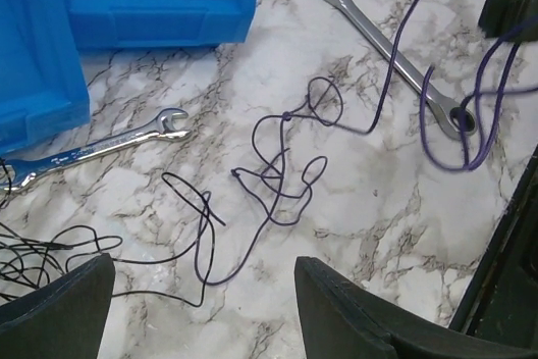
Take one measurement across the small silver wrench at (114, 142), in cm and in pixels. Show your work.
Physical size ≈ 12.3 cm
Edges: (13, 174), (173, 124)
Apparent size = √((173 - 13)² + (174 - 124)²) = 168 px
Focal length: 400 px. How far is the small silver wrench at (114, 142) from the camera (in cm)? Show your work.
Distance from the camera = focal length × physical size / apparent size = 400 × 12.3 / 168 = 29.3 cm
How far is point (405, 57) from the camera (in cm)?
42.2
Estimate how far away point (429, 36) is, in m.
0.445
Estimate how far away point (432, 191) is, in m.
0.360
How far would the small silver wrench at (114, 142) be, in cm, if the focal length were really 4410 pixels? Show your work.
Distance from the camera = focal length × physical size / apparent size = 4410 × 12.3 / 168 = 322.9 cm
